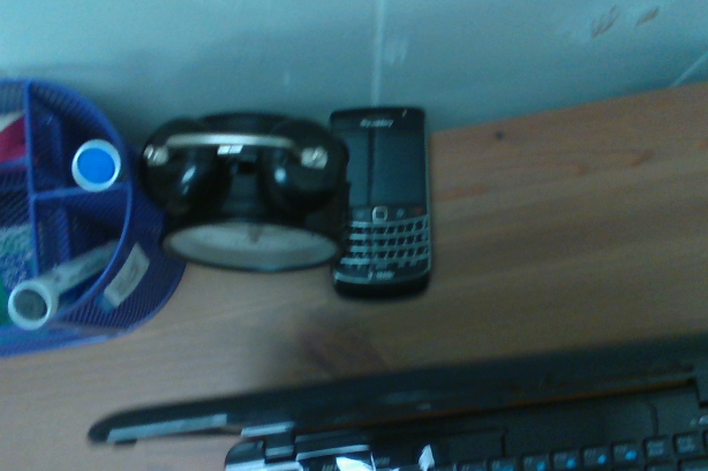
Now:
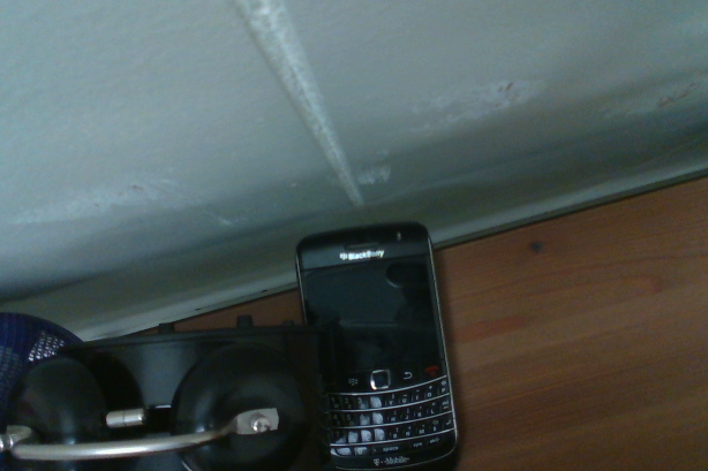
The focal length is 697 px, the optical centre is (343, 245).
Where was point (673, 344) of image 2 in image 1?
[592, 214]
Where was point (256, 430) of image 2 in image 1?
[312, 164]
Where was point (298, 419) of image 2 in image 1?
[334, 174]
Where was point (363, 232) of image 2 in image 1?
[378, 109]
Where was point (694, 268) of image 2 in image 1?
[611, 162]
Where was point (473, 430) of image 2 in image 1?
[443, 262]
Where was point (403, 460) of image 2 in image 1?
[389, 275]
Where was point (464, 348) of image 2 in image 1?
[441, 204]
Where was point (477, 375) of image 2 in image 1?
[450, 224]
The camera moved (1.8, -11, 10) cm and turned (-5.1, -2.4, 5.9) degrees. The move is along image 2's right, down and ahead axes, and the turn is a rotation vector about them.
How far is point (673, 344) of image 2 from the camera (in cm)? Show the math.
In image 1: (592, 214)
Lens distortion: small
Corrected for the turn = (592, 214) rotated by (5.1, 2.4, -5.9) degrees = (620, 123)
Disparity in y = 123 - 344 = -221 px
Pixels from centre = 123 - 245 = -122 px
Depth = (focal length * move down - pixels from centre * move ahead) / disparity = (697 * (-11) - (-122) * 10) / (-221) = (-7667 - (-1220)) / (-221) = -6447 / (-221) = 29.2 cm
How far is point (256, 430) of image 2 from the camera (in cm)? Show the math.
In image 1: (312, 164)
Lens distortion: small
Corrected for the turn = (312, 164) rotated by (5.1, 2.4, -5.9) degrees = (329, 103)
Disparity in y = 103 - 430 = -327 px
Pixels from centre = 103 - 245 = -142 px
Depth = (focal length * move down - pixels from centre * move ahead) / disparity = (697 * (-11) - (-142) * 10) / (-327) = (-7667 - (-1420)) / (-327) = -6247 / (-327) = 19.1 cm
